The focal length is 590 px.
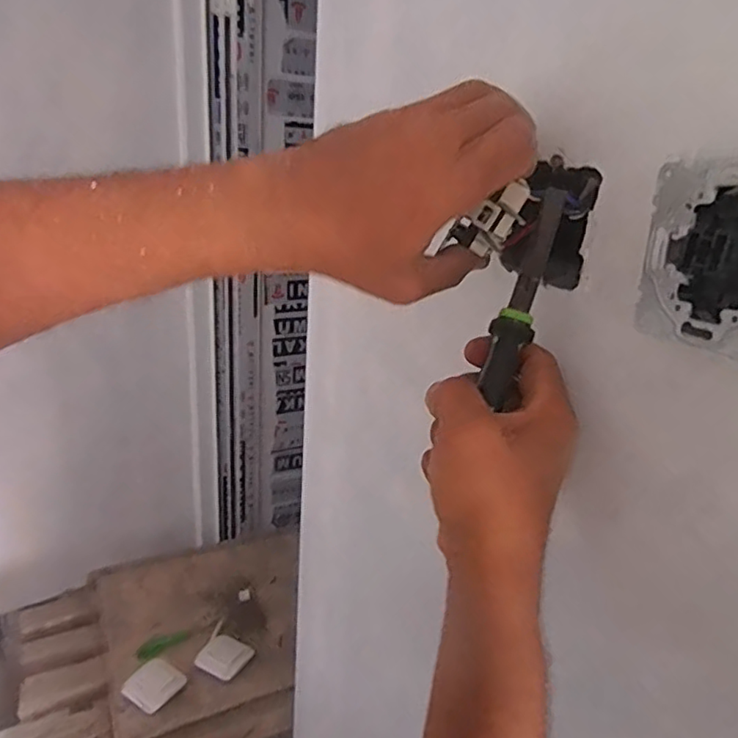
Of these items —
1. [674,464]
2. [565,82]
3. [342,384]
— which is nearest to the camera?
[674,464]

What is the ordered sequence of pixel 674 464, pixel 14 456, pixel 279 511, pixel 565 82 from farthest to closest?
1. pixel 279 511
2. pixel 14 456
3. pixel 565 82
4. pixel 674 464

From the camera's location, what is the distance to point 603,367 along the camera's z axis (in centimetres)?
30.4

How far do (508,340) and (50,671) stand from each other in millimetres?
1105

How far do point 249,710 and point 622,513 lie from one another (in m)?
0.913

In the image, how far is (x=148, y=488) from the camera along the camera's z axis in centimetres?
147.2

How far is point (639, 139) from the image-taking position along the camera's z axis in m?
0.278

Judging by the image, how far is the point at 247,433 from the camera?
55.66 inches

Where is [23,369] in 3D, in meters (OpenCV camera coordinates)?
(-0.737, 0.001, 1.261)

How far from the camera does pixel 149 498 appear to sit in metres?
1.476

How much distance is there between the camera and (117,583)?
1.223 m

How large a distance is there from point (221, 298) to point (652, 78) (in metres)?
1.120

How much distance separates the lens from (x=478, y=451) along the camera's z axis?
272 mm

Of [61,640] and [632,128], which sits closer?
[632,128]

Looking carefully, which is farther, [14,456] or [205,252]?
[14,456]

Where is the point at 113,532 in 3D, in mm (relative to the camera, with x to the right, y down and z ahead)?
(-631, 403, 1461)

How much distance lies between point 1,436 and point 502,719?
133.5 centimetres

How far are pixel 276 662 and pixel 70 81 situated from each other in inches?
43.92

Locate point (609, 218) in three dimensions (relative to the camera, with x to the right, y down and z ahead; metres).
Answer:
(0.121, -0.076, 0.298)

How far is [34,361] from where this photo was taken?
126.6cm

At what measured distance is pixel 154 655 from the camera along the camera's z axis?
1056mm

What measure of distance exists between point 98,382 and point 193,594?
0.523 meters
